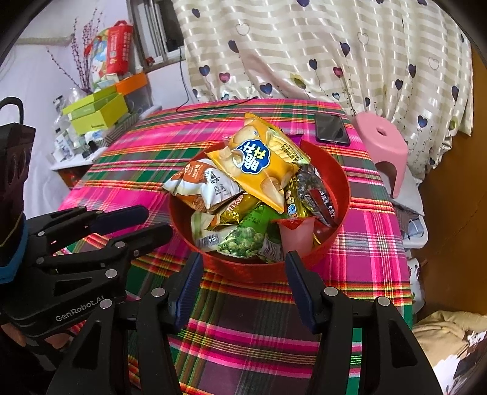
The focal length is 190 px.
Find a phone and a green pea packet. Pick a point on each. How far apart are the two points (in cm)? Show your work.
Phone: at (330, 128), depth ≈ 37.2 cm
Green pea packet: at (244, 242), depth ≈ 17.0 cm
Gap across the image ≈ 29.3 cm
Depth gap = 37.2 - 17.0 = 20.2 cm
Total distance = sqrt(gap across the image^2 + depth gap^2) = sqrt(29.3^2 + 20.2^2) = 35.6 cm
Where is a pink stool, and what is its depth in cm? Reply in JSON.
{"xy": [386, 145], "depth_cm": 41.7}
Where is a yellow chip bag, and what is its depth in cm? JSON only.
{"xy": [247, 159], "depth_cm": 18.0}
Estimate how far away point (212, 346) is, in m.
0.143
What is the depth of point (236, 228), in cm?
17.4
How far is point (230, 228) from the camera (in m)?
0.196
